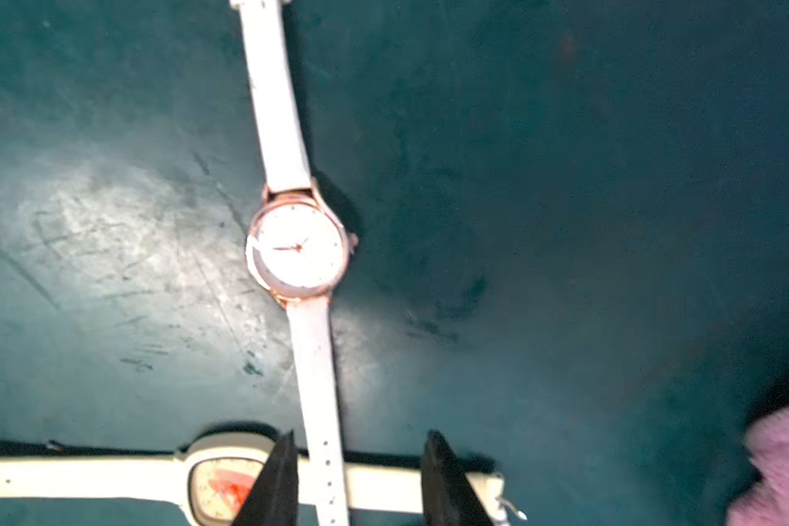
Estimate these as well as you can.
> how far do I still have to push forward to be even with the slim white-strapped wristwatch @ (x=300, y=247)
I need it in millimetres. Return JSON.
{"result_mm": 44}
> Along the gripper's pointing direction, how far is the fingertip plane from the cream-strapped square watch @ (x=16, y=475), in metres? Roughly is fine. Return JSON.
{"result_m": 0.03}
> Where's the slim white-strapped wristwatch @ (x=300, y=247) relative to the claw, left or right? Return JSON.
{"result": "left"}
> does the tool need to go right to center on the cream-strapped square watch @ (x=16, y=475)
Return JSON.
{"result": false}
